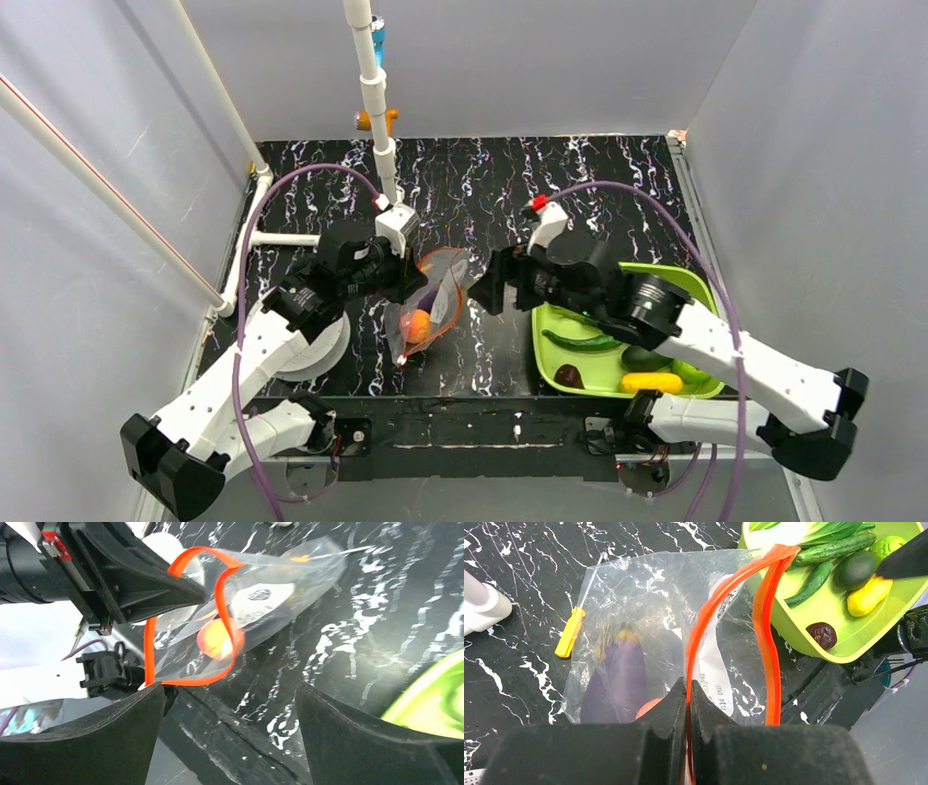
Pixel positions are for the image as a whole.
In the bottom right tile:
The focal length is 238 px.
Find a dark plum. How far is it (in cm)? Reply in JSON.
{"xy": [822, 634], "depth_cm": 38.5}
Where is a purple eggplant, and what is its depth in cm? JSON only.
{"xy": [621, 675], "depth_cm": 31.9}
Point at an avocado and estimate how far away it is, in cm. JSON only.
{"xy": [855, 568], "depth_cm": 41.6}
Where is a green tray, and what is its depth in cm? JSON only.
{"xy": [815, 615], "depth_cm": 43.6}
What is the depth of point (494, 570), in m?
0.305
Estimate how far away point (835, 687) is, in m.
0.436
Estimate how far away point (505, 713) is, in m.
0.288
